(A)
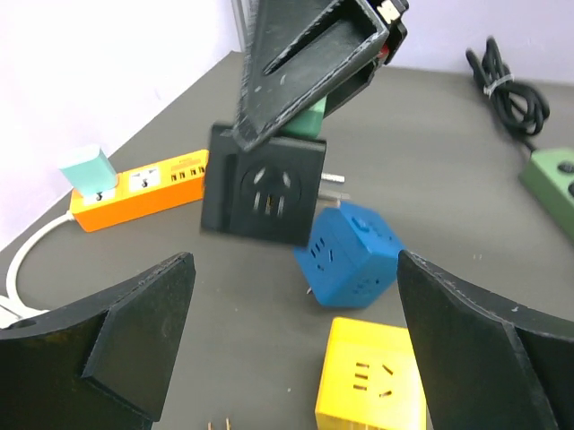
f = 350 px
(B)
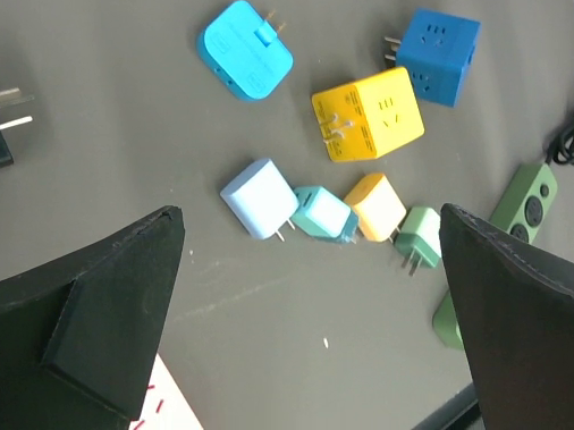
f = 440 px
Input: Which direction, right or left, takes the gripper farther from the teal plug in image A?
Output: right
